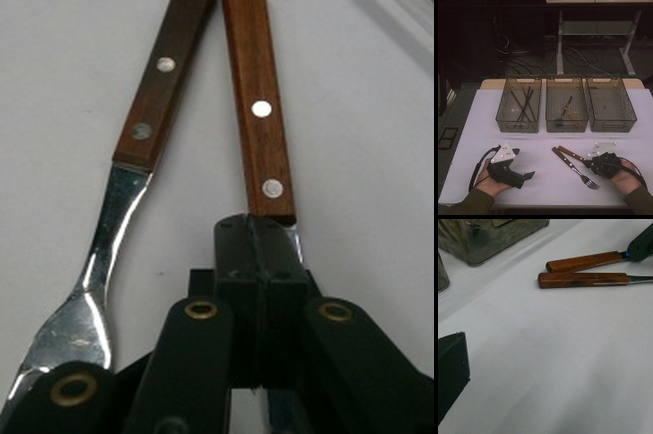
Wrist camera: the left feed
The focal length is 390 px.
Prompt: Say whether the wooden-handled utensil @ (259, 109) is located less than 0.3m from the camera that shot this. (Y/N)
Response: Y.

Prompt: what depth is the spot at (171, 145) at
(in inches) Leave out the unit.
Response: 5.0

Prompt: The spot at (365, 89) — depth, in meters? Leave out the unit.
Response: 0.142

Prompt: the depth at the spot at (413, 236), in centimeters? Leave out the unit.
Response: 12.3

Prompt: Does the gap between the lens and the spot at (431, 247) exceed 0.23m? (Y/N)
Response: N.

